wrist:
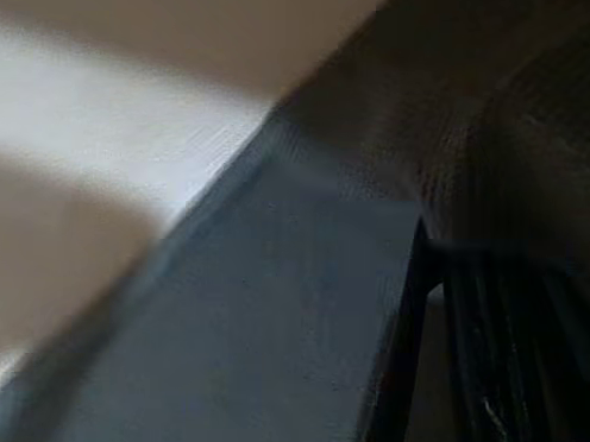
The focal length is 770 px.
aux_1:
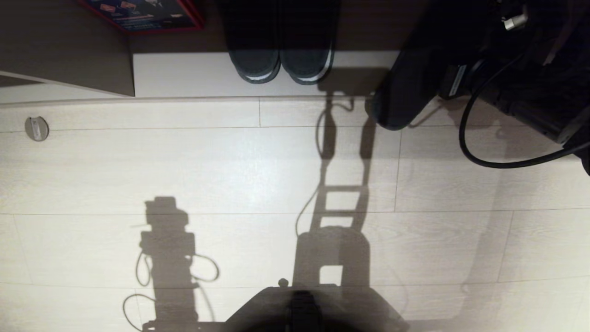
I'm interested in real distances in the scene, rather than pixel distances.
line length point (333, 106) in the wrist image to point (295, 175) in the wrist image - 0.6 in.
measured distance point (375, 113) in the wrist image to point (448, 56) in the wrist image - 0.6 in.
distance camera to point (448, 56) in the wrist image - 5.2 in.
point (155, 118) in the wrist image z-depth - 6.2 in.
